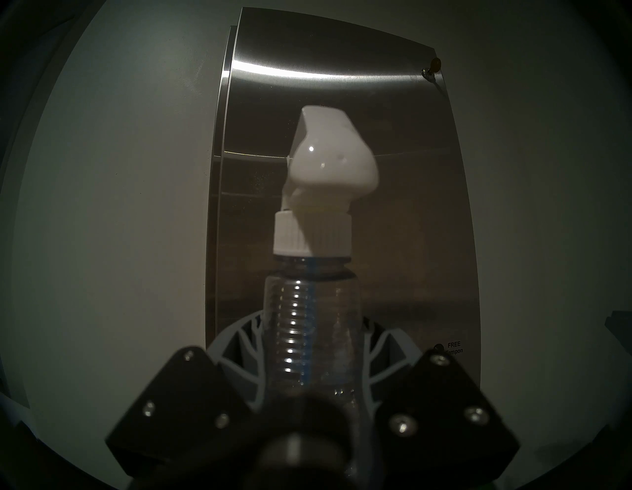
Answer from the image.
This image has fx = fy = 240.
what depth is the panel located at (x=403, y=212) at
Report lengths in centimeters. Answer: 27.0 centimeters
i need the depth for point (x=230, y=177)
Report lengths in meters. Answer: 0.231 meters
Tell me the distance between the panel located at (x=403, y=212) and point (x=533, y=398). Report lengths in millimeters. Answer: 467 millimeters
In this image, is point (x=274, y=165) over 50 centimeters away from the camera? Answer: no
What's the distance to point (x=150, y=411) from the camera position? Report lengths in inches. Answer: 2.2 inches
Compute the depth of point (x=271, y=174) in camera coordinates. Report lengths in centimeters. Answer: 24.1 centimeters
